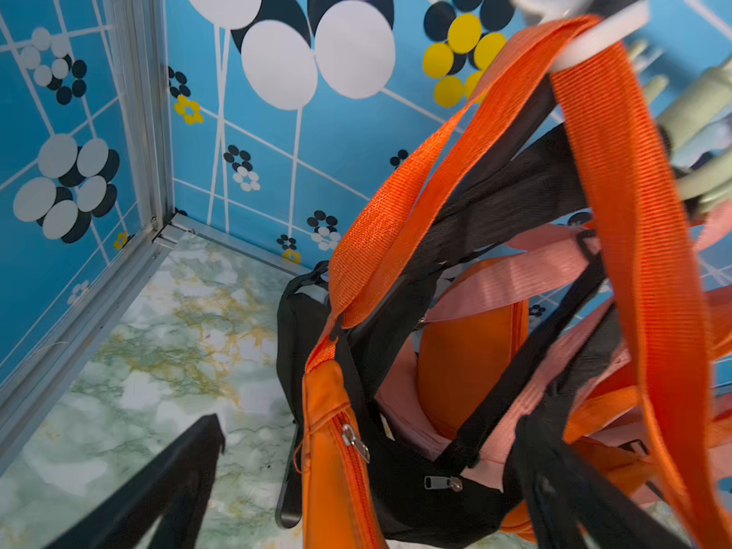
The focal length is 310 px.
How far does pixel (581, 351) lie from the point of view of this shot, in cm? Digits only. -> 18.7
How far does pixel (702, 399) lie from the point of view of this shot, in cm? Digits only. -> 12.6
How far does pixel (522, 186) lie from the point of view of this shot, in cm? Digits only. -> 16.4
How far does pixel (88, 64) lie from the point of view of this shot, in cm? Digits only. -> 30.3
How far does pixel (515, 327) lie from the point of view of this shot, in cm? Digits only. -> 46.4
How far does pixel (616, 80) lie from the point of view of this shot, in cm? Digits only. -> 11.4
